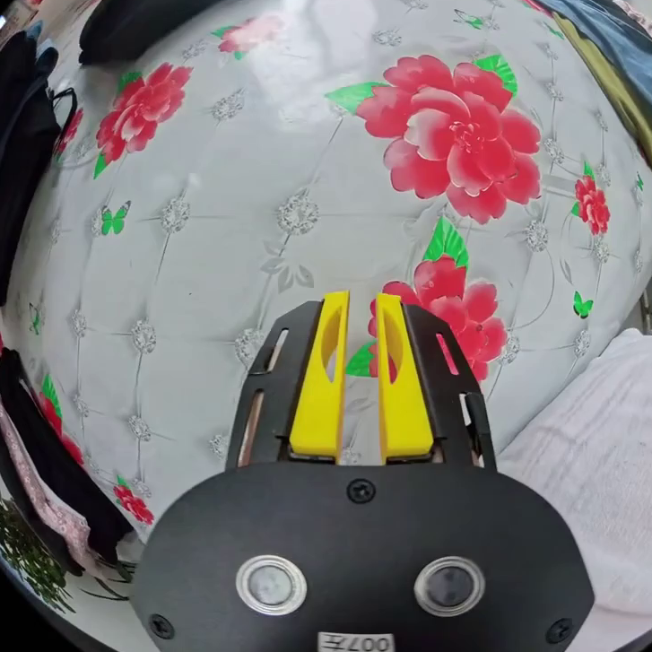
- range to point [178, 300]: 0.209 meters.
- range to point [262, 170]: 0.184 meters.
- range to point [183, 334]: 0.214 meters.
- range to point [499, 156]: 0.164 meters.
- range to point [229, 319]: 0.208 meters.
